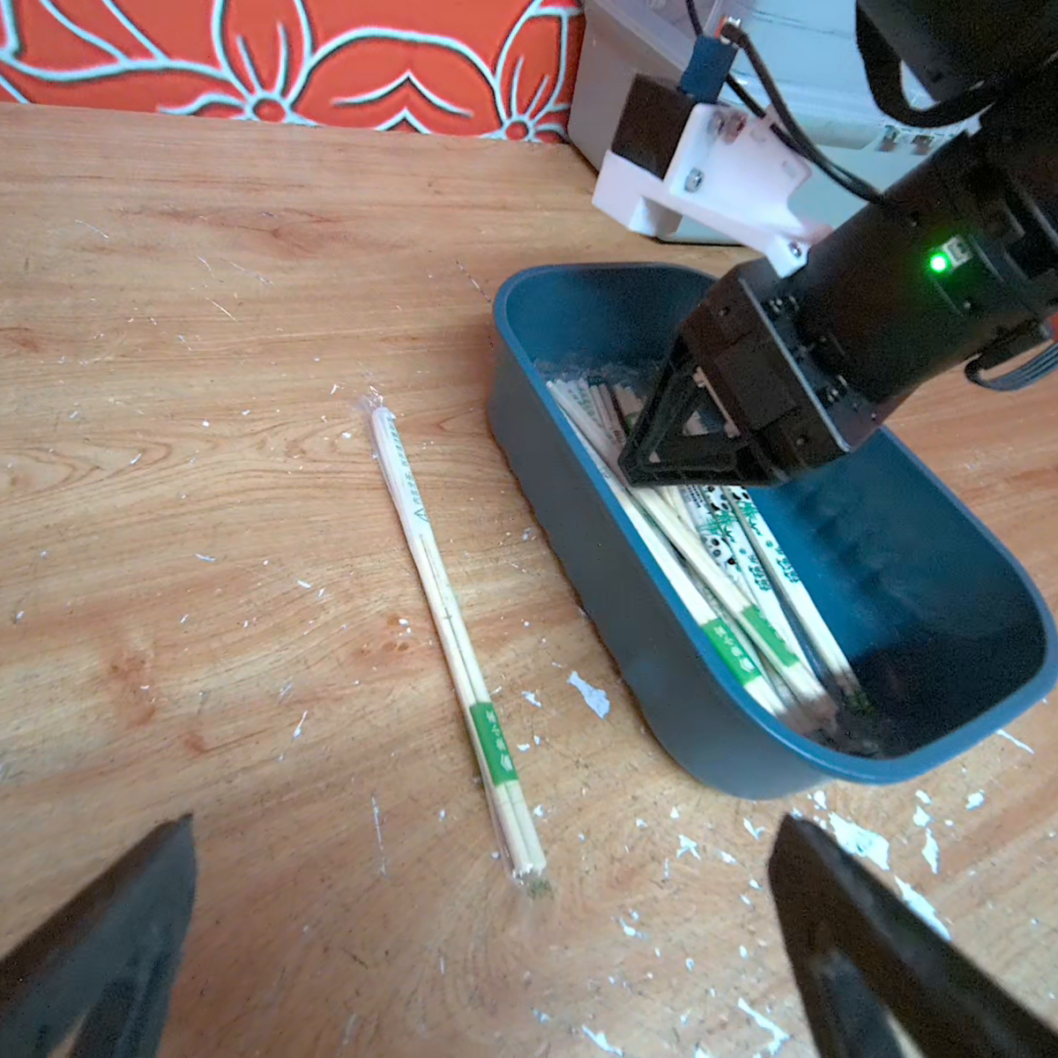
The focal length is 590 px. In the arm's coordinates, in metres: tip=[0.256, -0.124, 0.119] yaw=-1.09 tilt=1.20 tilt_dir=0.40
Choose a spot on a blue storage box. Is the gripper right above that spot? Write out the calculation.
Blue storage box: pixel (930, 604)
Spot straight below the gripper: (399, 949)
Error right in the picture ≈ 0.223 m
Error up in the picture ≈ 0.121 m
Picture right, in the arm's axes = (cos(yaw), sin(yaw)) = (cos(-1.09), sin(-1.09)) = (0.462, -0.887)
Picture up, in the arm's axes = (-sin(yaw), cos(yaw)) = (0.887, 0.462)
Move = error right * picture right + error up * picture up = 0.223 * (0.462, -0.887) + 0.121 * (0.887, 0.462) = (0.210, -0.142) m
New position = tip + move = (0.256, -0.124) + (0.210, -0.142) = (0.466, -0.266) m
Distance to move = sqrt(0.210^2 + (-0.142)^2) = 0.254 m
Lined up (within 0.02 m)? 0.254 >= 0.02, so no
